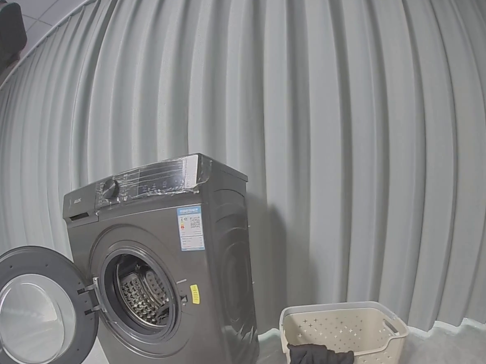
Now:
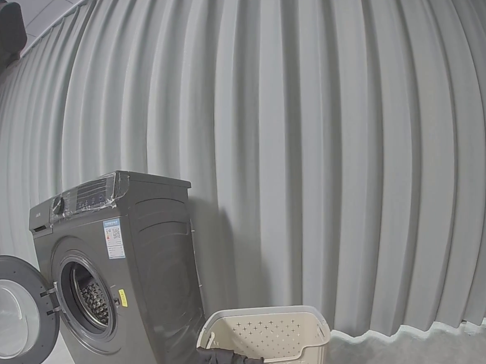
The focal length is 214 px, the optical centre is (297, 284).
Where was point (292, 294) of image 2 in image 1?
[340, 292]
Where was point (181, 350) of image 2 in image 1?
[242, 349]
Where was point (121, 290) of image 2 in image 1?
[193, 285]
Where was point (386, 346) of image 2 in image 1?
[424, 341]
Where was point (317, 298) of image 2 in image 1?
[365, 295]
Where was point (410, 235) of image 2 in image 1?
[449, 236]
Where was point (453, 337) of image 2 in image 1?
[481, 332]
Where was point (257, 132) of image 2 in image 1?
[309, 131]
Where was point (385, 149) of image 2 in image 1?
[428, 155]
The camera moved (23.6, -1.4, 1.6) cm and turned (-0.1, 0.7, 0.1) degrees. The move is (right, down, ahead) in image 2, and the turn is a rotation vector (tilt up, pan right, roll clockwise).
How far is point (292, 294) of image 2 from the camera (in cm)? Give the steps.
In image 1: (340, 292)
Lens distortion: small
With the camera's turn undone = (340, 292) rotated by (0.1, -0.7, -0.1) degrees = (337, 292)
Shift in x = 337 - 292 = 45 px
Pixels from centre = 337 - 297 = 40 px
Depth = (focal length * move right - pixels from centre * move ahead) / shift = (214 * 23.6 - 40 * 1.6) / 45 = (5050.4 - 64) / 45 = 4986.4 / 45 = 110.8 cm
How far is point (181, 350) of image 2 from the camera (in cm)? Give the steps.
In image 1: (242, 349)
Lens distortion: too large to triangulate
Depth: about 75.8 cm
